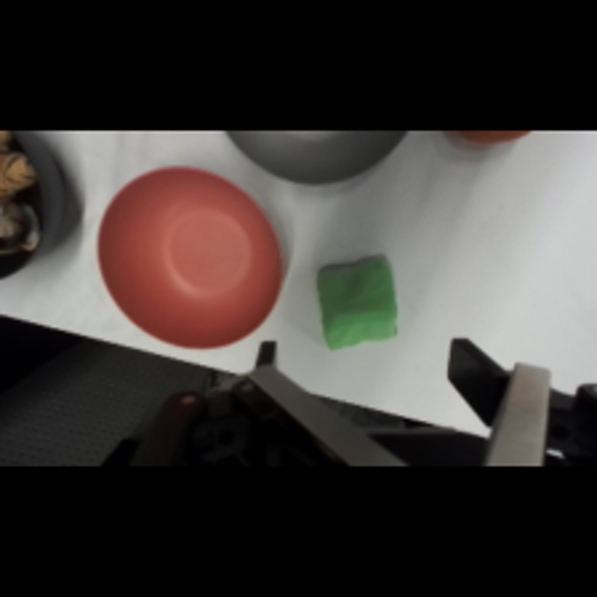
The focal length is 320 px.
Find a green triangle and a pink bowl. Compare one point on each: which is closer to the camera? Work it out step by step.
Green triangle: pixel (358, 302), depth ≈ 32.7 cm
Pink bowl: pixel (190, 257), depth ≈ 36.1 cm
Compare the depths: 32.7 < 36.1
Closer to the camera: green triangle
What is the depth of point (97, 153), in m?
0.33
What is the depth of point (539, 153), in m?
0.32
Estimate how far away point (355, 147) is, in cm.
29.9
